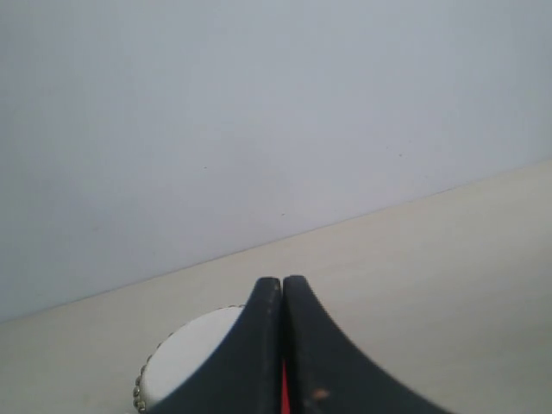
farther from camera (the spot at pixel (x=297, y=147) vs the drumhead @ (x=185, y=354)) ... spot at pixel (x=297, y=147)
depth of the spot at pixel (x=459, y=218) (inches) ... 23
the spot at pixel (x=169, y=132) depth (from camera) (inches) ... 25
distance from the spot at pixel (x=285, y=41) to the drumhead @ (x=185, y=354) (inches) ... 17
lens-to-spot at pixel (x=119, y=21) distance (inches) ... 22
excess range of the spot at pixel (x=261, y=132) relative to the spot at pixel (x=164, y=364) (inches) ... 12
Euclidean the spot at pixel (x=119, y=21)–the spot at pixel (x=297, y=147) (inches) ... 12
